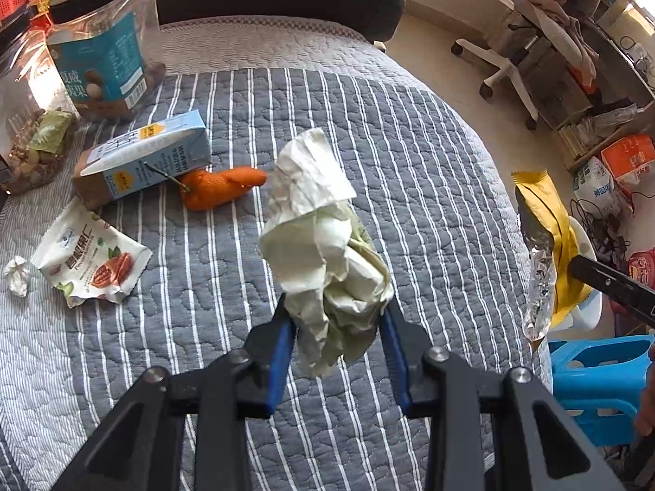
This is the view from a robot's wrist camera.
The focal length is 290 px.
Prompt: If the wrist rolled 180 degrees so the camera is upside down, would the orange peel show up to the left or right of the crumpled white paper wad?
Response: right

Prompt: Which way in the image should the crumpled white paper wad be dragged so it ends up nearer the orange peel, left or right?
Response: left

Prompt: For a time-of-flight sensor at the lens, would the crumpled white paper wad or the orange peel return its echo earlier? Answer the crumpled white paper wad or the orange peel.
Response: the crumpled white paper wad

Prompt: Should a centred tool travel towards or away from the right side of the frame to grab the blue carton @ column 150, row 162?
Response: away from

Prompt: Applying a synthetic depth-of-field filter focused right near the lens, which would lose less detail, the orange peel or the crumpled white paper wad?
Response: the crumpled white paper wad

